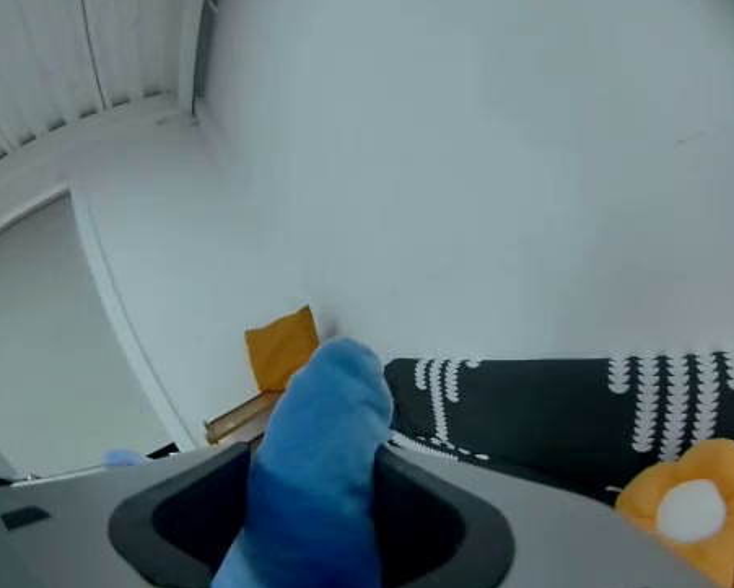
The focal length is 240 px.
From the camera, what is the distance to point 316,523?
58mm

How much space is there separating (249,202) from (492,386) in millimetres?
1606

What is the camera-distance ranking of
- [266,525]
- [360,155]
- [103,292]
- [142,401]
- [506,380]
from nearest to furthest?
[266,525] < [506,380] < [360,155] < [103,292] < [142,401]

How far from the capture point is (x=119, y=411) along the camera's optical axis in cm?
88.2

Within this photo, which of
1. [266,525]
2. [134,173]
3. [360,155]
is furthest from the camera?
[134,173]

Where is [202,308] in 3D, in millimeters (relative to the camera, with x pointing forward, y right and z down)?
(1205, -931, 62)

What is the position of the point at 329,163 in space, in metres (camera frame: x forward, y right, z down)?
(0.865, -0.121, -0.480)

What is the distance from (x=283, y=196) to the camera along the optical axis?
1154 mm

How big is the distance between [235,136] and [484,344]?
5.533 ft

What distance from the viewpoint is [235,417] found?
1.02m

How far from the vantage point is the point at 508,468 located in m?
0.57

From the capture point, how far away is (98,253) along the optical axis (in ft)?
2.94

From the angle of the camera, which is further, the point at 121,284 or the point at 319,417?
the point at 121,284

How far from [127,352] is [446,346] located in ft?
5.01

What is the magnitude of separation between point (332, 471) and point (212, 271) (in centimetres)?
152.9

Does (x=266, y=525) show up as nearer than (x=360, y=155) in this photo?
Yes

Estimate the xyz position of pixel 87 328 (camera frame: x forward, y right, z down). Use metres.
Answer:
(0.868, -1.628, 0.140)

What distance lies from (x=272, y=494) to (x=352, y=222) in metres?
0.90

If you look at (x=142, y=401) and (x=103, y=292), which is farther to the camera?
(x=142, y=401)

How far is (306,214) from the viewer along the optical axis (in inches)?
42.20

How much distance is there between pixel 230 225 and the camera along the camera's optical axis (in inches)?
55.60

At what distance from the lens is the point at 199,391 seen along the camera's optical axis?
3.547ft

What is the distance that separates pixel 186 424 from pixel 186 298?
0.73m
